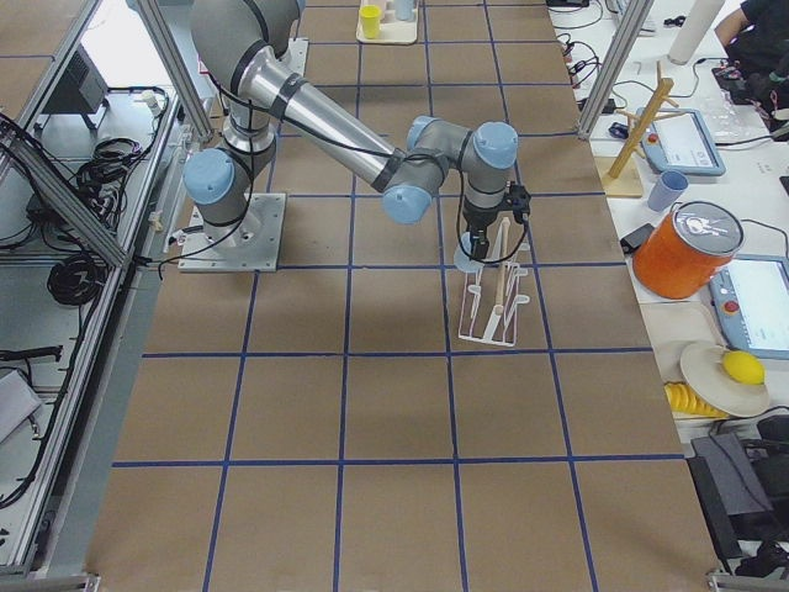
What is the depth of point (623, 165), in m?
1.416
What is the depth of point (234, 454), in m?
0.953
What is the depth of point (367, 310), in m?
1.119
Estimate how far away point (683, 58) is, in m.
1.700
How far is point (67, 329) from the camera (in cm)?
181.8
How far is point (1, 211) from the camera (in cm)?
209.8
